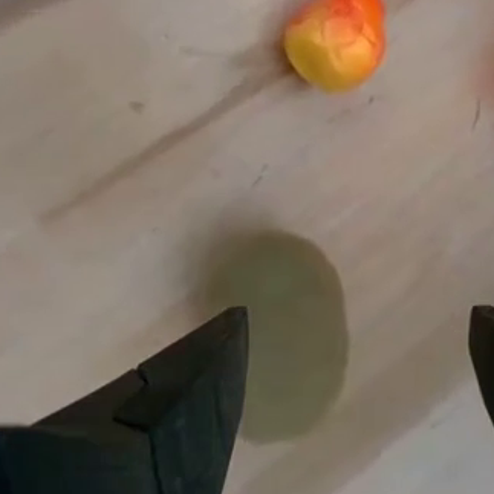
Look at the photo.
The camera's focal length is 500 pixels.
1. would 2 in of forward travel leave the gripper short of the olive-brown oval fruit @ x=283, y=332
yep
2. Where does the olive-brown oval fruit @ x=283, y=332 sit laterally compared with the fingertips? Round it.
It's 2 cm left.
